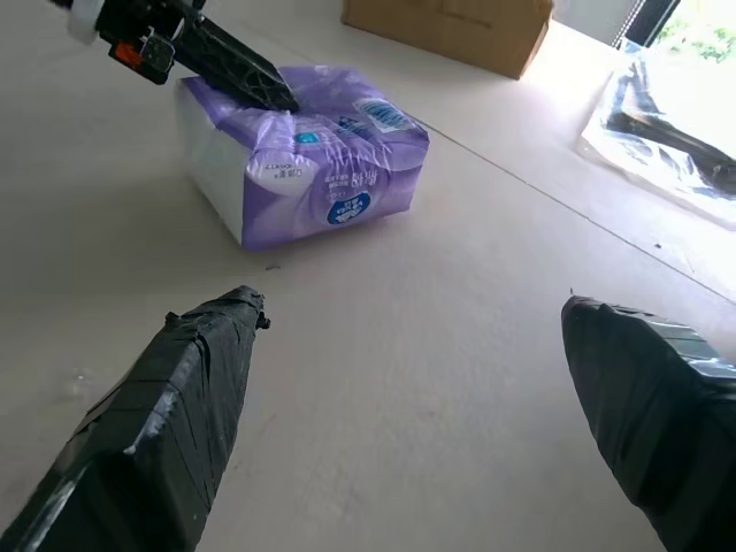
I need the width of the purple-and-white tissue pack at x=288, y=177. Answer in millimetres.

138 mm, roughly.

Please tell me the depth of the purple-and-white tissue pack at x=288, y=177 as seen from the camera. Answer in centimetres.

Close to 22.0 cm.

